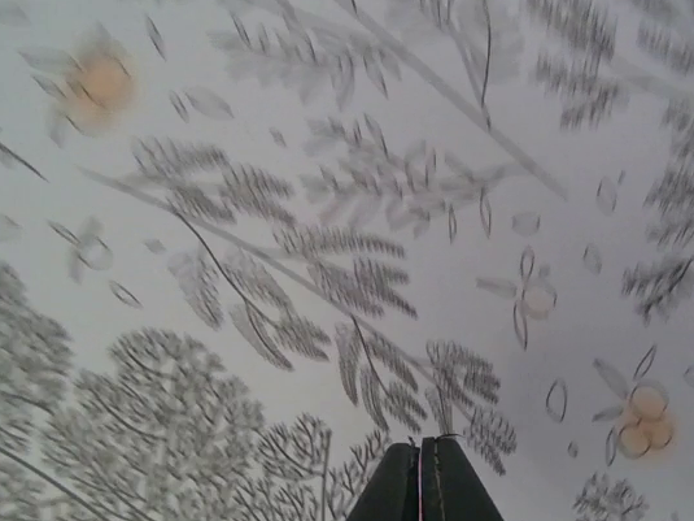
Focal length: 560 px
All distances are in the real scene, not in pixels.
<question>Can you measure the point at (x=609, y=126) to the point at (x=471, y=331)?</question>
<answer>About 0.059m.</answer>
<question>How far into the scene is the point at (x=413, y=328), counting from the camera?</question>
<answer>About 0.124m.</answer>
<question>What's the depth of the point at (x=384, y=372) in this frame?</question>
<answer>About 0.124m.</answer>
<question>From the camera, how far is the point at (x=107, y=493)?</question>
<answer>About 0.123m.</answer>
<question>Is the point at (x=471, y=331) less than 0.06m out from the lens?</question>
<answer>No.</answer>
<question>What's the depth of the point at (x=609, y=126) in this frame?</question>
<answer>About 0.126m.</answer>
